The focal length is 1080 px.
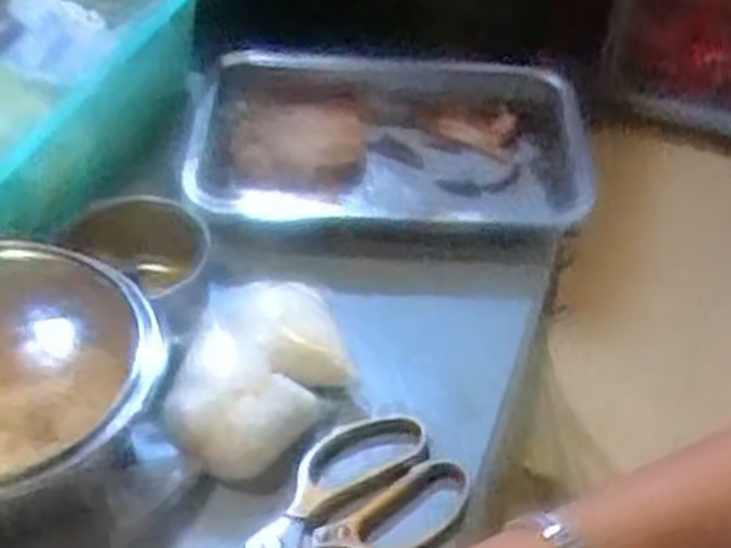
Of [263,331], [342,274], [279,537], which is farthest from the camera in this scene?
[342,274]

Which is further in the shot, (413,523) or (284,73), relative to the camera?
(284,73)

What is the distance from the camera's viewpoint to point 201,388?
66.5cm

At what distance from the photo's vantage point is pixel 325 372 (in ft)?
2.339

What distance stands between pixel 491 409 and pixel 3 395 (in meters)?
0.313

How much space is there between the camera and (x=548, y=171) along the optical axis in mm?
909

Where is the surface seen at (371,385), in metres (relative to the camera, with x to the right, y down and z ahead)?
(0.004, 0.075, 0.722)

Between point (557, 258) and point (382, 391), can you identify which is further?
point (557, 258)

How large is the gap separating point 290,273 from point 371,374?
0.473ft

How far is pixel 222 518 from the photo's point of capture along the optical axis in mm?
643

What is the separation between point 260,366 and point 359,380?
2.79 inches

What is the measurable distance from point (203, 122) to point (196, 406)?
12.42 inches

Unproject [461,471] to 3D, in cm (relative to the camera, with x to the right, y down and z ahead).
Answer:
(6.1, 12.5, 67.7)

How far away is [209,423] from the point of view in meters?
0.650

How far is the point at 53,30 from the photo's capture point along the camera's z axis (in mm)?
890

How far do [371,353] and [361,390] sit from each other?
1.22 inches

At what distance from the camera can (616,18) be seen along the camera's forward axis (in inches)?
93.80

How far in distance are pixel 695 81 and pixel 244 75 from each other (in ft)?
6.134

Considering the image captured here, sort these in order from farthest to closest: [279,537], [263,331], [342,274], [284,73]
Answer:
[284,73]
[342,274]
[263,331]
[279,537]

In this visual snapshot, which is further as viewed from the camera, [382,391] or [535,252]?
[535,252]

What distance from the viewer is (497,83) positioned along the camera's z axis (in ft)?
3.130

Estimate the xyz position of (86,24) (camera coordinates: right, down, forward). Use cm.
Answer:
(-22.8, -20.3, 90.4)

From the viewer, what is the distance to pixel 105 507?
0.632m
